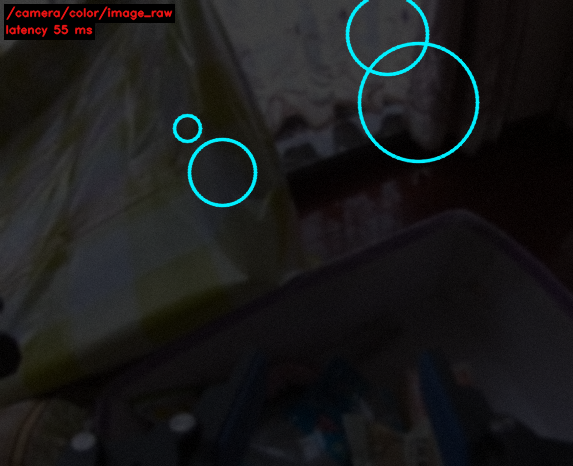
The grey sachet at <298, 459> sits 7.7 in from the camera.
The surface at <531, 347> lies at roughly 8.5 in from the camera.
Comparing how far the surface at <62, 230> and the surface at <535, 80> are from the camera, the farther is the surface at <535, 80>.
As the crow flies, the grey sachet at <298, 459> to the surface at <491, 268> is 7.9 in.
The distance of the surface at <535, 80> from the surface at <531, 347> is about 48.7 in.
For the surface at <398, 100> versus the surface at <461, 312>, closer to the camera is the surface at <461, 312>.
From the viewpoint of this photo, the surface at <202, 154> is 9.5 in away.
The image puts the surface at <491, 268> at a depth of 9.4 in.
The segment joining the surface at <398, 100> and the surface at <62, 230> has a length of 43.3 in.
